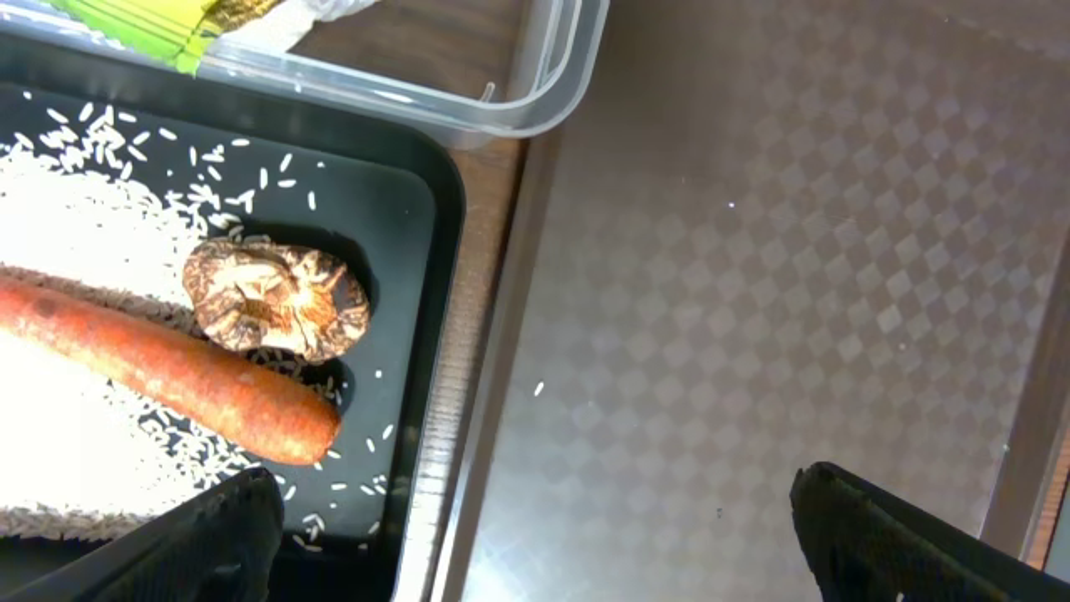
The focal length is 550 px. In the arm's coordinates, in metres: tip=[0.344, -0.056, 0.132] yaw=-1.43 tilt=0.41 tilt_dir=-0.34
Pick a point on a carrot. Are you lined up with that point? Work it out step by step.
Carrot: at (168, 368)
Where the gripper would land: (471, 351)
Gap right in the picture: about -0.107 m
Gap up in the picture: about 0.001 m
Picture right, in the arm's axes = (cos(yaw), sin(yaw)) = (cos(-1.43), sin(-1.43)) = (0.140, -0.990)
Picture up, in the arm's axes = (-sin(yaw), cos(yaw)) = (0.990, 0.140)
Move = gap right * picture right + gap up * picture up = -0.107 * (0.140, -0.990) + 0.001 * (0.990, 0.140) = (-0.014, 0.106) m
Goal = tip + move = (0.344, -0.056) + (-0.014, 0.106) = (0.330, 0.050) m
Distance to move = sqrt((-0.014)^2 + 0.106^2) = 0.107 m
Lined up (within 0.02 m)? 0.107 >= 0.02, so no
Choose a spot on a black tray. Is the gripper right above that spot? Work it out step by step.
Black tray: at (410, 251)
Where the gripper would land: (471, 351)
Gap right in the picture: about -0.024 m
Gap up in the picture: about 0.042 m
Picture right, in the arm's axes = (cos(yaw), sin(yaw)) = (cos(-1.43), sin(-1.43)) = (0.140, -0.990)
Picture up, in the arm's axes = (-sin(yaw), cos(yaw)) = (0.990, 0.140)
Move = gap right * picture right + gap up * picture up = -0.024 * (0.140, -0.990) + 0.042 * (0.990, 0.140) = (0.038, 0.030) m
Goal = tip + move = (0.344, -0.056) + (0.038, 0.030) = (0.382, -0.026) m
Distance to move = sqrt(0.038^2 + 0.030^2) = 0.048 m
Lined up (within 0.02 m)? 0.048 >= 0.02, so no
